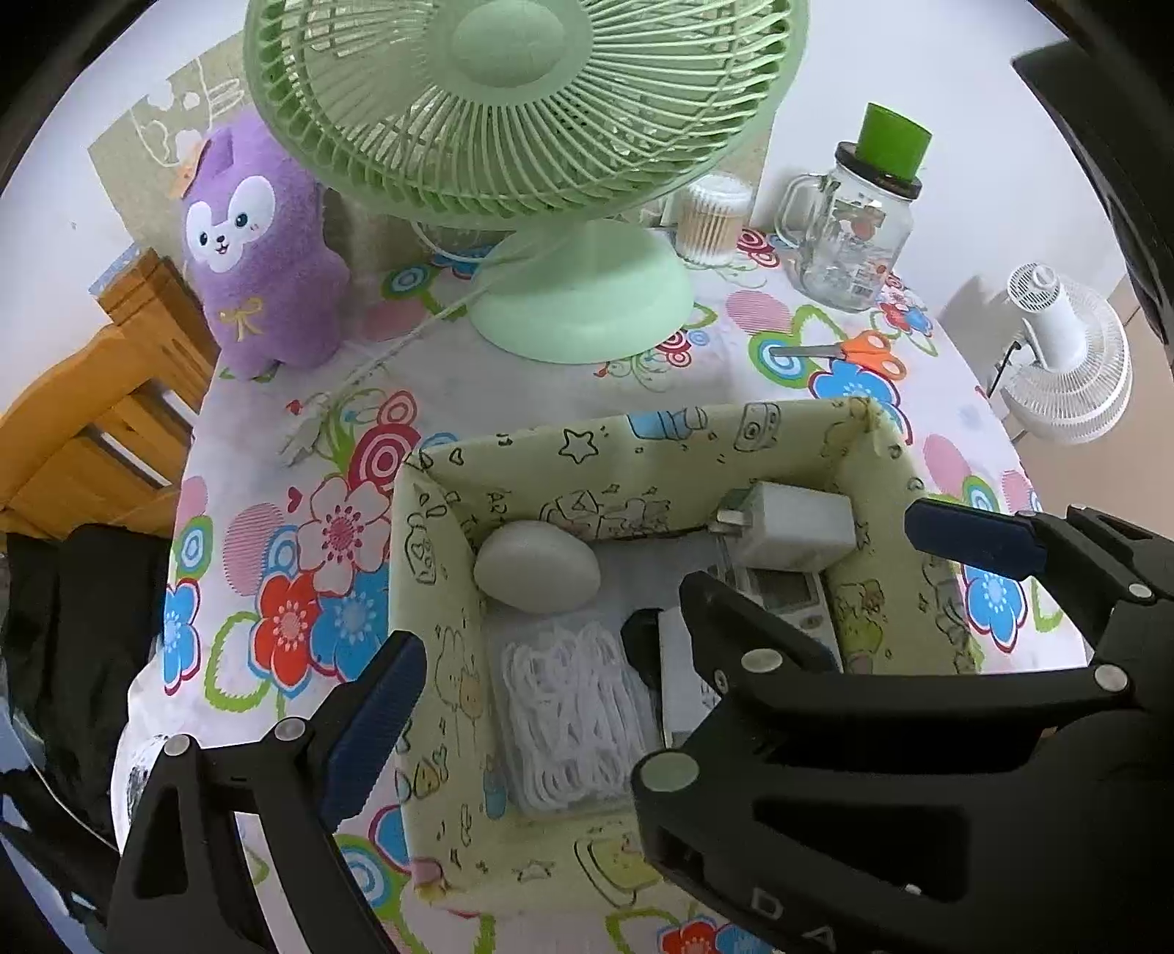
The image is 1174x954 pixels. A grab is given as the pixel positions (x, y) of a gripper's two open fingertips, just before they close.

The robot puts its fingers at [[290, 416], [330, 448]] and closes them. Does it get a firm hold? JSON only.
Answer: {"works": true}

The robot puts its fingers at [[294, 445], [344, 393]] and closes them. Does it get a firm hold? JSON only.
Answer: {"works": false, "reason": "finger_hits_object"}

